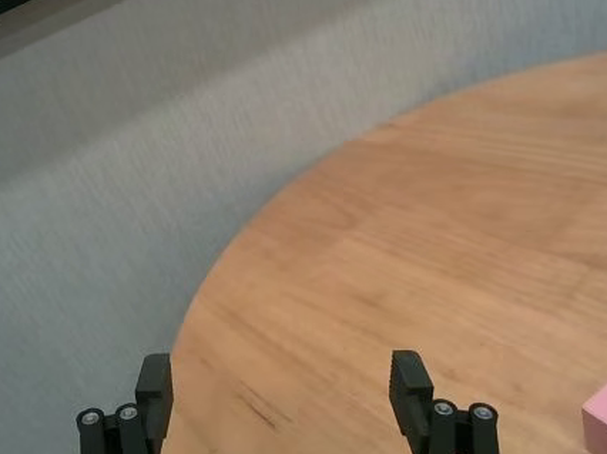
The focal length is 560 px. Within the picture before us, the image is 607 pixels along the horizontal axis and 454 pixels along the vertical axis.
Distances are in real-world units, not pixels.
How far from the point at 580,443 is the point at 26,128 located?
425mm

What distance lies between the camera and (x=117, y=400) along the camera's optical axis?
22.44 inches

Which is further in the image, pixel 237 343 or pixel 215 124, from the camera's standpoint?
pixel 215 124

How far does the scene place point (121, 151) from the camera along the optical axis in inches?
18.71

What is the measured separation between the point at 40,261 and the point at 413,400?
16.40 inches

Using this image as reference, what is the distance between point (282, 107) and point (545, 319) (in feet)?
1.00

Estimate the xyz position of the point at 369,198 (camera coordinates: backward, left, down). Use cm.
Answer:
(-47.6, -5.4, -2.4)

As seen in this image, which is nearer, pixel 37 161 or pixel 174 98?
pixel 37 161

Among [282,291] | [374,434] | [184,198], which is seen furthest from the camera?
[184,198]

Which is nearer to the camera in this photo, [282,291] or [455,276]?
[455,276]

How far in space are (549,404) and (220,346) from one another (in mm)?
203

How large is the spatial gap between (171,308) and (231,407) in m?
0.24

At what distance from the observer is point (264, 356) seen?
0.36 meters

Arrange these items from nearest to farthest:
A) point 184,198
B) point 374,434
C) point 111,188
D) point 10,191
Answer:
point 374,434 < point 10,191 < point 111,188 < point 184,198

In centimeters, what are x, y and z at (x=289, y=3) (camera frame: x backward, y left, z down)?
(-49.1, 1.2, -19.8)

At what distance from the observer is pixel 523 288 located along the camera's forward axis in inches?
13.59

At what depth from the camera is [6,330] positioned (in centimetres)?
49.0

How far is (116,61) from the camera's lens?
0.45 metres

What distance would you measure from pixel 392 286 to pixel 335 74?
245mm

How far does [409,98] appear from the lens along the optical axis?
58.6cm

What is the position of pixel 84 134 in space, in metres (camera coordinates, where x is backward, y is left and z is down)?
(-0.456, 0.185, -0.079)

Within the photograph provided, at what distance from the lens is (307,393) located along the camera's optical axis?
330mm

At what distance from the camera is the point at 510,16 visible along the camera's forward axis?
600mm
